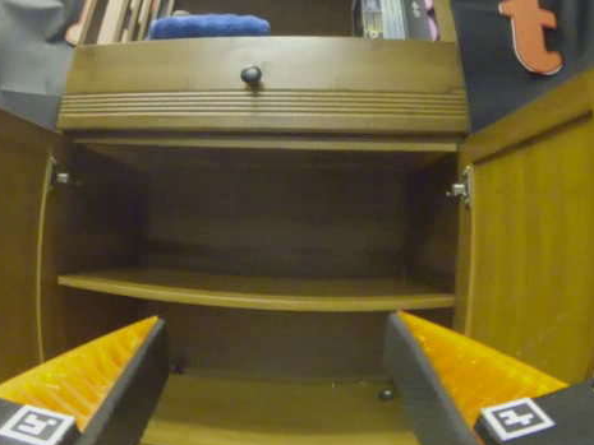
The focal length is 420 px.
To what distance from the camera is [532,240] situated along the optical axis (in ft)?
1.164

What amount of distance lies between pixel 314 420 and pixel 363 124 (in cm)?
61.4

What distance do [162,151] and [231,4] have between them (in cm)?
67.2

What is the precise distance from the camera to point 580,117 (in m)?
0.263

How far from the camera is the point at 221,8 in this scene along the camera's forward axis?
3.147 feet

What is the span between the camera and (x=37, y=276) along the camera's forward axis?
47.4 cm

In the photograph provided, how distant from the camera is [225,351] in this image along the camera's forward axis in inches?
36.19

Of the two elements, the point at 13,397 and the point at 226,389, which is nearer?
the point at 13,397

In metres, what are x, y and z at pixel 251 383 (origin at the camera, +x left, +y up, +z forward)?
(0.099, -0.428, 0.883)

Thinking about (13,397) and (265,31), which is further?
(265,31)

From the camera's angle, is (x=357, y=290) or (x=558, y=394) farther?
(x=357, y=290)

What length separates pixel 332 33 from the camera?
3.371 ft

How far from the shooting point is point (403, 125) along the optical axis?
49.5 centimetres

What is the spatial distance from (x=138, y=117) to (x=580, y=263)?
0.527 m

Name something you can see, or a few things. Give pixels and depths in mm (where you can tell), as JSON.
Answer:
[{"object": "wooden shoe cabinet", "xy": [257, 105], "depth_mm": 499}, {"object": "bare shelf", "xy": [257, 290]}]

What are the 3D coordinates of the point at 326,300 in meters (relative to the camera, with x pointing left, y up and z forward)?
(-0.041, -0.122, 0.554)

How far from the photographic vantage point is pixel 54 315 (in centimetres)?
51.2

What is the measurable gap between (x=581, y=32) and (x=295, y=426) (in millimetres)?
1408
